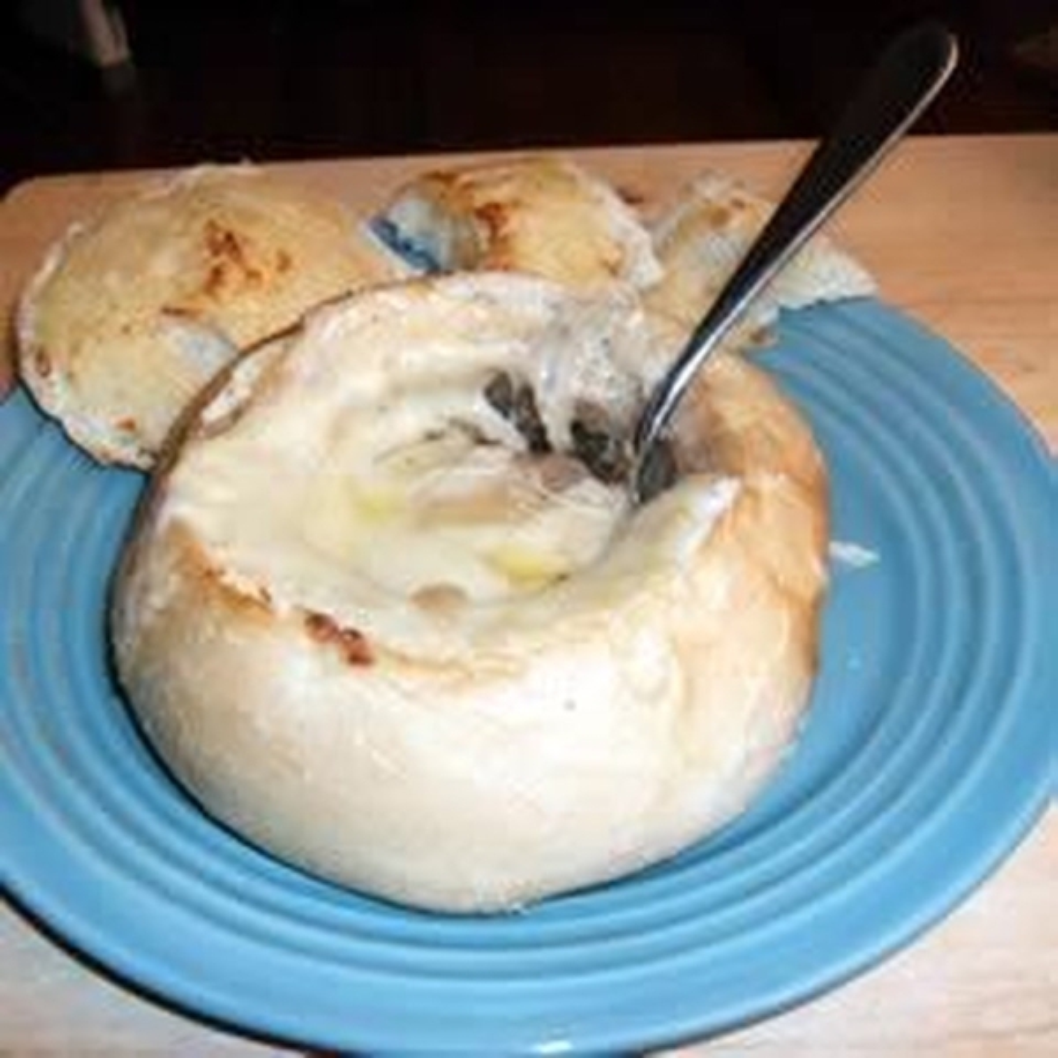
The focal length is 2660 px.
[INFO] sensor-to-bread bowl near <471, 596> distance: 53.7 centimeters
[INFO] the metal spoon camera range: 61.3 centimeters
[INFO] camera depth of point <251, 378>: 57.7 centimeters
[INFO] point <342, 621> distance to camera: 51.7 centimeters
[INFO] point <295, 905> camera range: 53.0 centimeters
